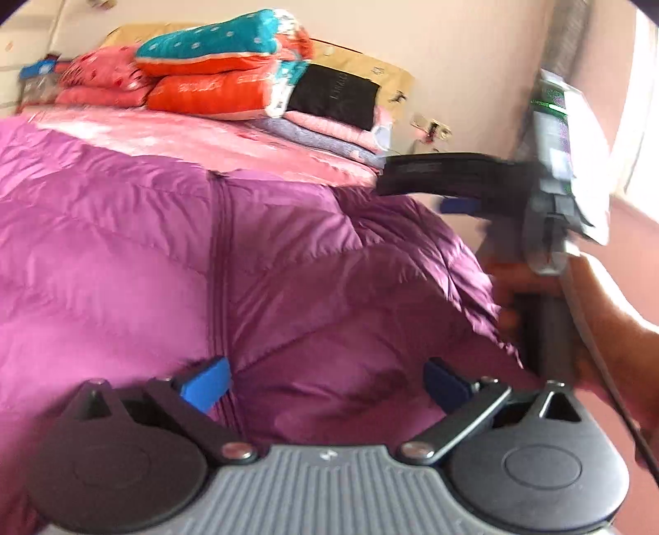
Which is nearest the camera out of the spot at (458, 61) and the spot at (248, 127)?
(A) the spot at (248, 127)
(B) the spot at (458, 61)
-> (A) the spot at (248, 127)
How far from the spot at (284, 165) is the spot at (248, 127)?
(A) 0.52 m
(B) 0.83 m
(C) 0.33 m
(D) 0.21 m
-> (A) 0.52 m
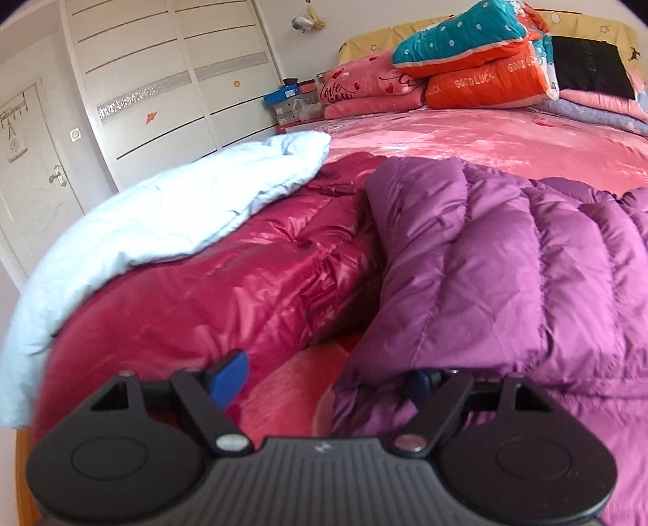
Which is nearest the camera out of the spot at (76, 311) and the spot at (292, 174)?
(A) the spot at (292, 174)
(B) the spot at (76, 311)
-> (B) the spot at (76, 311)
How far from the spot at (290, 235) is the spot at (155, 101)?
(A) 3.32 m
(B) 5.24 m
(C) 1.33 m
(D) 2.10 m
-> (D) 2.10 m
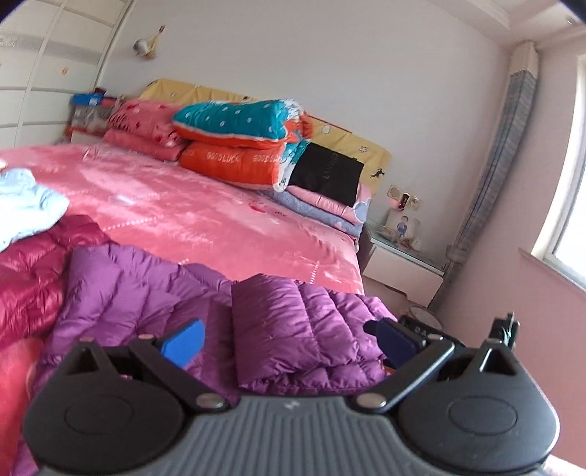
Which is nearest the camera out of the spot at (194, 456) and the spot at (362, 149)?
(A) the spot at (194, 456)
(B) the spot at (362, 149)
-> (A) the spot at (194, 456)
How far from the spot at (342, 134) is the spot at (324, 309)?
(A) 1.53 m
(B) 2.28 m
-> (A) 1.53 m
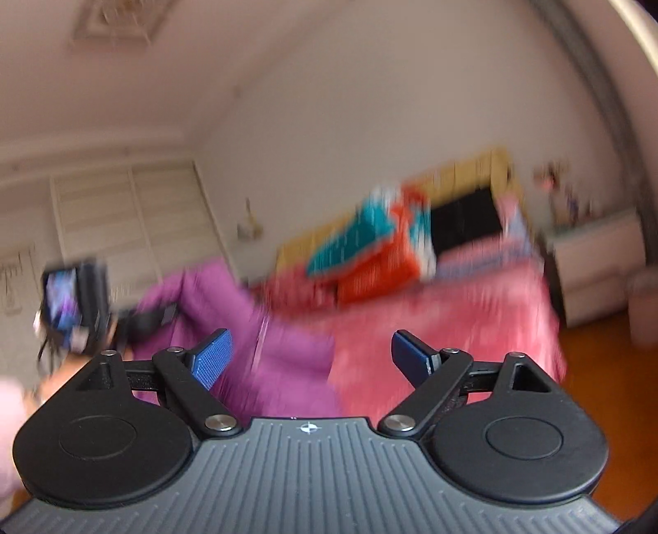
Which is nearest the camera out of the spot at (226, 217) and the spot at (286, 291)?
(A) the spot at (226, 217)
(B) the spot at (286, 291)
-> (B) the spot at (286, 291)
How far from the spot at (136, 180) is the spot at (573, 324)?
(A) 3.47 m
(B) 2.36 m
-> (A) 3.47 m
